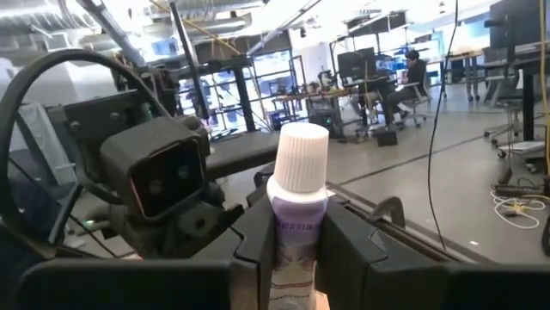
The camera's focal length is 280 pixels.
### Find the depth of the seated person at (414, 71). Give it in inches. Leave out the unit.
182.9

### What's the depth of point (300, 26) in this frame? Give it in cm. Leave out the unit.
522.6

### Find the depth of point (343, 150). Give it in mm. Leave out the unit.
4348

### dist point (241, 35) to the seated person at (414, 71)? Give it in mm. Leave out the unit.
3108

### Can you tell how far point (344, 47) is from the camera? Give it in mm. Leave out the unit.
5132

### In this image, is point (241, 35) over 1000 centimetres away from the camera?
No.

